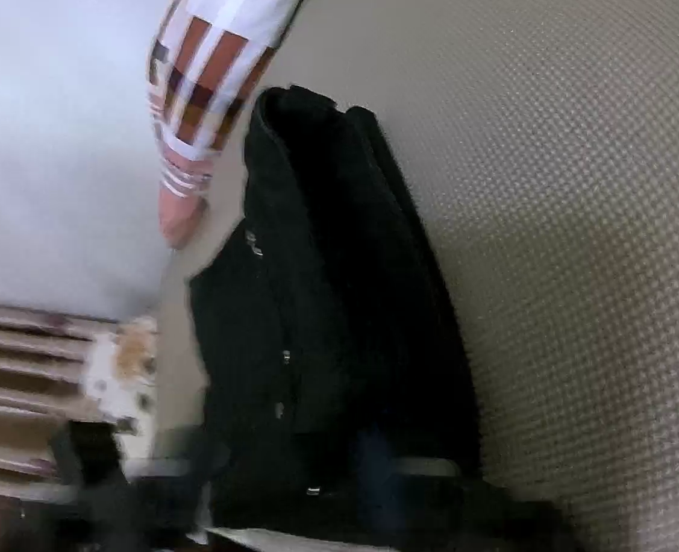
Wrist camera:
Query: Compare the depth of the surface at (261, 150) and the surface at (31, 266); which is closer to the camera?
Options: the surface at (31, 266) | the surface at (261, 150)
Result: the surface at (261, 150)
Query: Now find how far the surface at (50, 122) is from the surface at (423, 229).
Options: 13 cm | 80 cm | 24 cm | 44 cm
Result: 80 cm
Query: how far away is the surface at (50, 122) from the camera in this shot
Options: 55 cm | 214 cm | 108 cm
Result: 55 cm
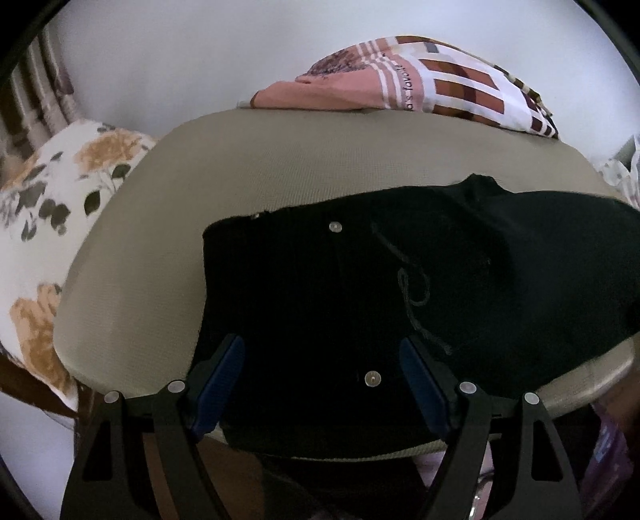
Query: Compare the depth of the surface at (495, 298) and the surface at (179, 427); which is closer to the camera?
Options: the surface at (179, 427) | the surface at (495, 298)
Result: the surface at (179, 427)
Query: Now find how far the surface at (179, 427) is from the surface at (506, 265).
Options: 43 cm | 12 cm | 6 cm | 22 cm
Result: 22 cm
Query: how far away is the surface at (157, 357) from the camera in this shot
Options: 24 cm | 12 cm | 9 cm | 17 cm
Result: 17 cm
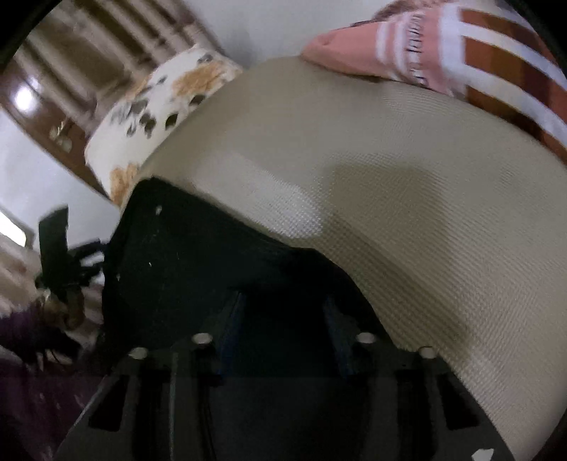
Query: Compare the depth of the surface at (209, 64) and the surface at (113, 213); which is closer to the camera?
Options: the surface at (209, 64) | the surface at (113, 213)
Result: the surface at (209, 64)
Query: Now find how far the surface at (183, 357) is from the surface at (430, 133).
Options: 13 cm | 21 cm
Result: 21 cm
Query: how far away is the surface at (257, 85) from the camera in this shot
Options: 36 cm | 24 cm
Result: 36 cm
